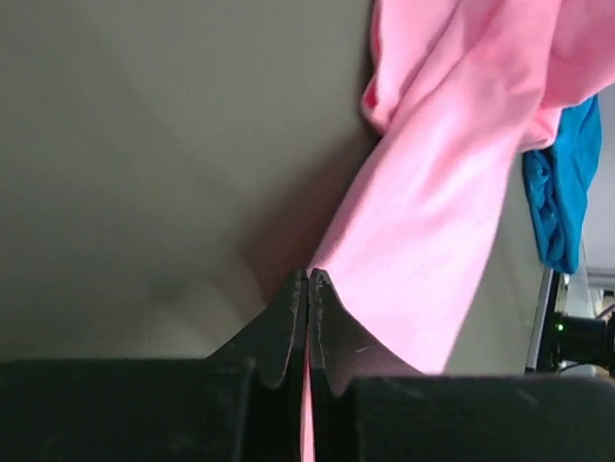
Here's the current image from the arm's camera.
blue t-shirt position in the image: (564,184)
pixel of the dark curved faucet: not found
